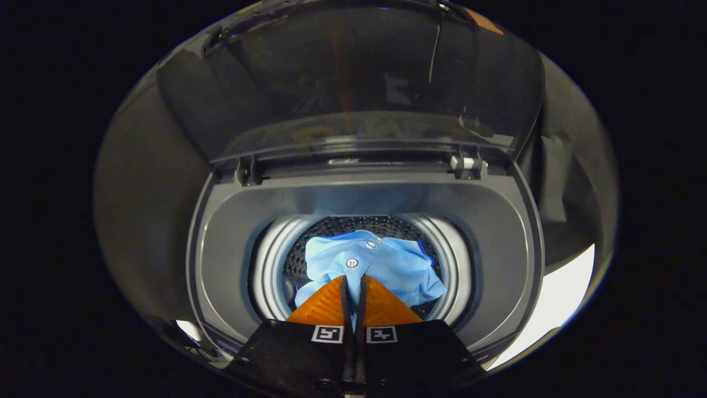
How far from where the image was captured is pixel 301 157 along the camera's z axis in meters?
0.16

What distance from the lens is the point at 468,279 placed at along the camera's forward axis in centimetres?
16.2

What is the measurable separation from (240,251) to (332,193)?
0.15m

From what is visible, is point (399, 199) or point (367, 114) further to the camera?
point (399, 199)

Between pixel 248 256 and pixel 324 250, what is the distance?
112 mm

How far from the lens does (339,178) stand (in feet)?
0.51

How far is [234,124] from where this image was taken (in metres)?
0.14

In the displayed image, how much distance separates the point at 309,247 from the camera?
0.20m

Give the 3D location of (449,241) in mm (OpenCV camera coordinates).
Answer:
(107, 47, 191)

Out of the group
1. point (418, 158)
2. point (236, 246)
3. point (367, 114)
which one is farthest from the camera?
point (236, 246)

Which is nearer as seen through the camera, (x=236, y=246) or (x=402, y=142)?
(x=402, y=142)

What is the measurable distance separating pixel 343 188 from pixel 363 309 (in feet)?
0.37

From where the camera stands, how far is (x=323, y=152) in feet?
0.53

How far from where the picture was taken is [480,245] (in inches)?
6.36

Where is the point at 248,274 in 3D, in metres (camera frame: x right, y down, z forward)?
(-0.148, 0.104, 0.193)

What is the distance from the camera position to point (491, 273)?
0.13m

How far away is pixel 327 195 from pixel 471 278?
19.1 centimetres
